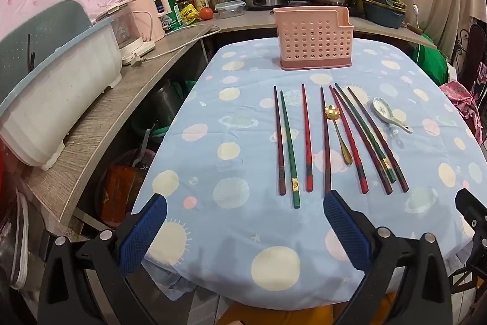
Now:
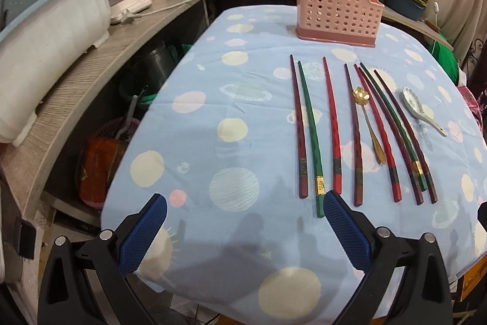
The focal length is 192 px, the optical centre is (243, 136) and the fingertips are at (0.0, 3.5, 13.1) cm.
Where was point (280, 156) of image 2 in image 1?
[264, 167]
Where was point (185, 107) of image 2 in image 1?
[192, 137]
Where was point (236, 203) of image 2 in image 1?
[232, 202]
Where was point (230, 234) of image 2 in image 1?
[228, 224]
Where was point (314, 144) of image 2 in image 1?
[291, 155]
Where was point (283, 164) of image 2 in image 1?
[267, 172]
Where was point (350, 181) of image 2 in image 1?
[321, 180]
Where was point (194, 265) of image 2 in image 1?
[202, 249]
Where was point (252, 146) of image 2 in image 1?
[243, 162]
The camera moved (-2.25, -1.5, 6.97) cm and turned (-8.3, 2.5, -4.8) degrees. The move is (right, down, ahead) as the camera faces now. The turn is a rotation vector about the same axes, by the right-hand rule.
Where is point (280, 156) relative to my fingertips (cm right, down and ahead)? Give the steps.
In image 1: (264, 167)
Lens distortion: small
Without the rotation = (264, 167) rotated by (8.3, -2.5, 4.8) degrees = (254, 140)
Parallax in x = 254 - 280 = -26 px
Pixels from centre = 254 - 243 = 11 px
Depth = (focal length · move right - pixels from centre · move ahead) / parallax = (192 · (-2.25) - 11 · 6.97) / (-26) = (-432 - 76.67) / (-26) = -508.67 / (-26) = 19.6 cm
Right of the camera = (x - centre x) · depth / focal length = (280 - 243) · 19.6 / 192 = 3.8 cm
Down from the camera = (y - centre y) · depth / focal length = (156 - 136) · 19.6 / 192 = 2.0 cm
From the fingertips = (right, down, depth) - fingertips = (3.8, 2.0, 19.6) - (0.0, 3.5, 13.1) = (3.8, -1.5, 6.5) cm
If I closed now, would that point be between the fingertips? no
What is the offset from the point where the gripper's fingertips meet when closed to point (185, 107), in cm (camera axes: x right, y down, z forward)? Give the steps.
In image 1: (192, 137)
Lens distortion: small
Without the rotation = (192, 137) rotated by (8.3, -2.5, 4.8) degrees = (184, 104)
Parallax in y = 104 - 107 = -3 px, too small to triangulate
Estimated depth ≈ 24.9 cm
Right of the camera ≈ -7.9 cm
Down from the camera ≈ -3.9 cm
From the fingertips = (right, down, depth) - fingertips = (-7.9, -3.9, 24.9) - (0.0, 3.5, 13.1) = (-7.9, -7.4, 11.8) cm
If I closed now, would that point be between the fingertips? no
